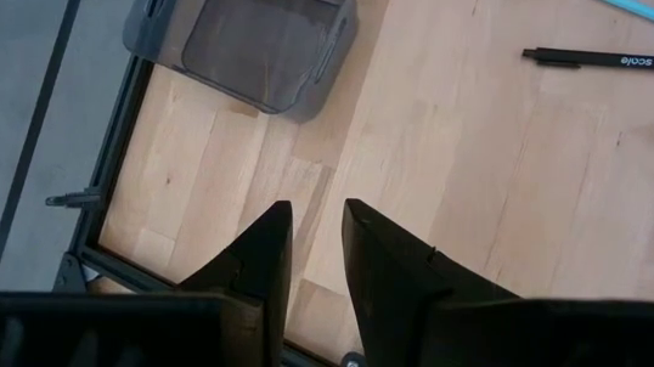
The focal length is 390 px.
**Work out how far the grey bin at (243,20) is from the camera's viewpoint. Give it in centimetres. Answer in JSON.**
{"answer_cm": 41.6}

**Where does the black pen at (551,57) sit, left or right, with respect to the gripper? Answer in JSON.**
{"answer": "right"}

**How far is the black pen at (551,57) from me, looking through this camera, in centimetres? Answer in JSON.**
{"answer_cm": 30.8}

